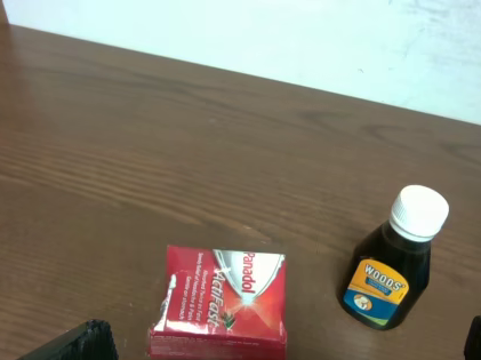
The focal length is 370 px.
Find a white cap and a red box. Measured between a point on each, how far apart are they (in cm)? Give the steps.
White cap: pixel (419, 212), depth: about 21.4 cm
Red box: pixel (222, 313), depth: about 23.3 cm
Gap in the image plane: about 13.4 cm
Depth gap = 23.3 - 21.4 = 1.9 cm
Distance = sqrt(gap in the image plane^2 + depth gap^2) = sqrt(13.4^2 + 1.9^2) = 13.5 cm
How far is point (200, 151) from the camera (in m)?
0.42
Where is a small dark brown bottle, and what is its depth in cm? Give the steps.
Pixel: (384, 286)
Edge pixels: (368, 236), (428, 278)
Apparent size = sqrt((428 - 368)^2 + (278 - 236)^2) = 73 px
Actual size: about 4.7 cm
Distance = focal length * actual size / apparent size = 370 * 4.7 / 73 = 23.8 cm
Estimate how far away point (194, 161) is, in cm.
40.2
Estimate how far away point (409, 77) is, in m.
0.56
